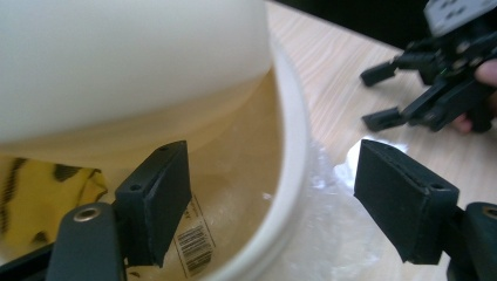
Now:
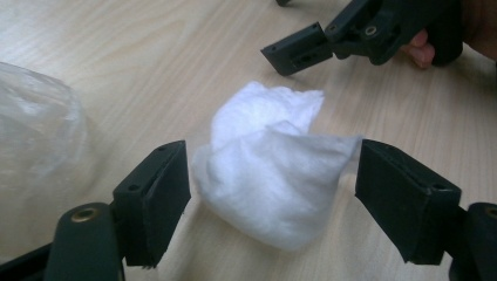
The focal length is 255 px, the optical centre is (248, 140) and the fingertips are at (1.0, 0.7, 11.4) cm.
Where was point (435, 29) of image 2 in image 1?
[470, 112]
